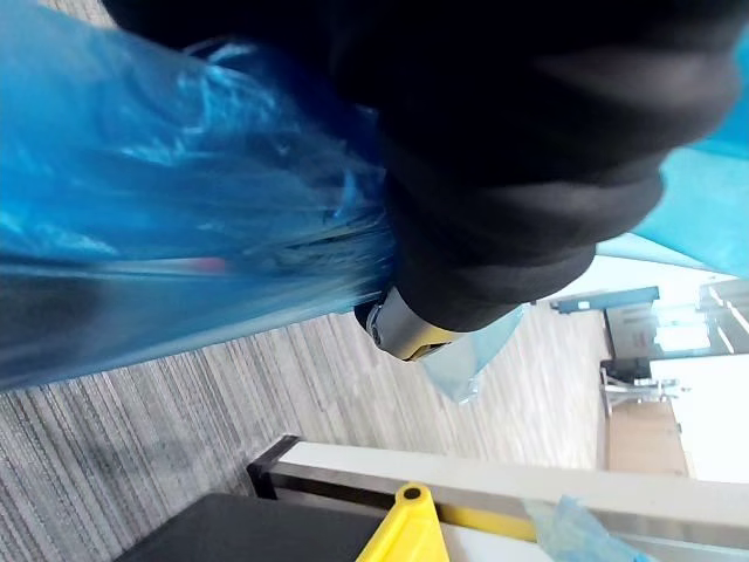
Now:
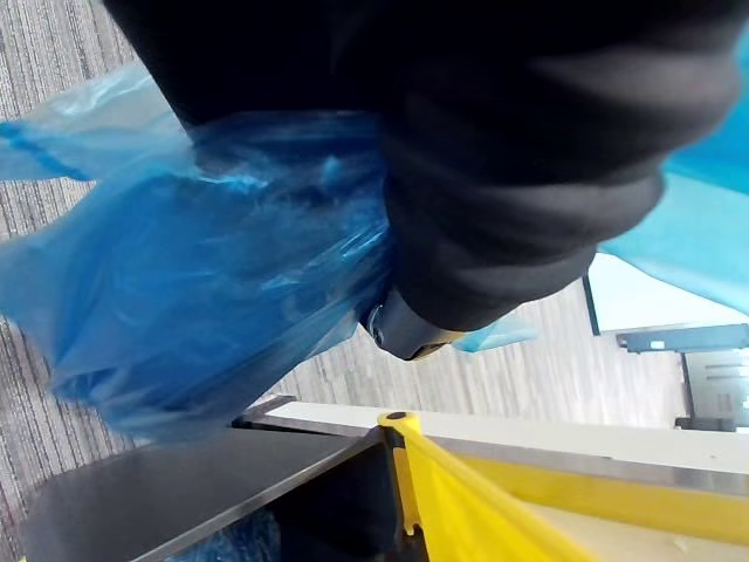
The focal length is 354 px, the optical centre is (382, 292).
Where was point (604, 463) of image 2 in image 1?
out of view
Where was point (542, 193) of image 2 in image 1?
on the gripper
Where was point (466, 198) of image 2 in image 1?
on the gripper
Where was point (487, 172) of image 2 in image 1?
on the gripper
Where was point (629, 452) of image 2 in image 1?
out of view
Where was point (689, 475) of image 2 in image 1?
out of view
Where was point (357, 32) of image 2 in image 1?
on the gripper
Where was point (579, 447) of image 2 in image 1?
out of view
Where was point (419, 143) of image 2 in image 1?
on the gripper
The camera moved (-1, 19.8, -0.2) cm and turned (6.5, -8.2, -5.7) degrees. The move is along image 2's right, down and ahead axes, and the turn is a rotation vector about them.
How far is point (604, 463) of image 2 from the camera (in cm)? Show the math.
Same point in image 1: out of view, so can't triangulate
Depth by eye ≈ 27.4 cm
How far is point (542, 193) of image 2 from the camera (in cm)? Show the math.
Same point in image 1: it moves with the camera, so can't triangulate
Depth by eye ≈ 6.2 cm
